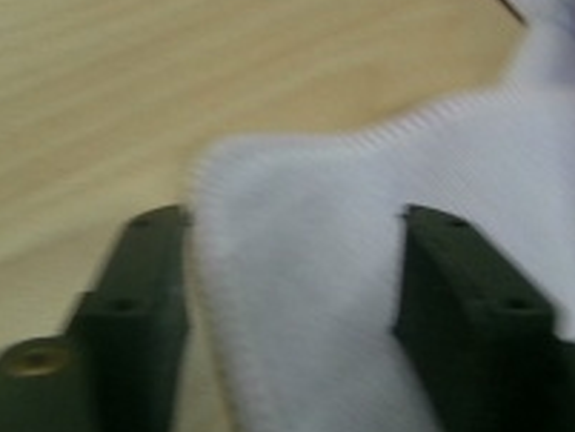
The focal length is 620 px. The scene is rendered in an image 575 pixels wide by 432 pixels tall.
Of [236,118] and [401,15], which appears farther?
[401,15]

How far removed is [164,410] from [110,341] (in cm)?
1.4

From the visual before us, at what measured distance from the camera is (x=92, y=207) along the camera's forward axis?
0.373ft

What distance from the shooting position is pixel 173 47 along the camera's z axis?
0.455 feet

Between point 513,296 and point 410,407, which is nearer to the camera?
point 513,296

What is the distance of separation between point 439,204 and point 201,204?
49 mm

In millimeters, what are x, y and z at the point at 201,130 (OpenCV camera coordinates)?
(-19, -18, 131)

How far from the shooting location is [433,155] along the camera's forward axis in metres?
0.131

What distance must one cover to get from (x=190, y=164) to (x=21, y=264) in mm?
38

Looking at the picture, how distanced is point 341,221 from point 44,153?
2.27 inches

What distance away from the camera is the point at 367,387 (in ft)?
0.312

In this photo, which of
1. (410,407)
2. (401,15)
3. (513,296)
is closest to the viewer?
(513,296)

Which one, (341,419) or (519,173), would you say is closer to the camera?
(341,419)

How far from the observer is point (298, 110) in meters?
0.143

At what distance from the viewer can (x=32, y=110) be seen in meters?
0.118

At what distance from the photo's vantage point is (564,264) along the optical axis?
134mm

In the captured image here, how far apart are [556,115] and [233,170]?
93mm

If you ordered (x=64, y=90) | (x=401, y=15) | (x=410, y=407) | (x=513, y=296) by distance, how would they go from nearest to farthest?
1. (x=513, y=296)
2. (x=410, y=407)
3. (x=64, y=90)
4. (x=401, y=15)

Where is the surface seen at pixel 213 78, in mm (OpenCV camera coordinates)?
(-17, -31, 139)

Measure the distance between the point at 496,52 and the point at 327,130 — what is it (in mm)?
67

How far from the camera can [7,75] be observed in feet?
0.393

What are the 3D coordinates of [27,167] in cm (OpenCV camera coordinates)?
(-4.9, -0.9, 11.2)

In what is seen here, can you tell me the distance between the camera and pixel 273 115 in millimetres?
140
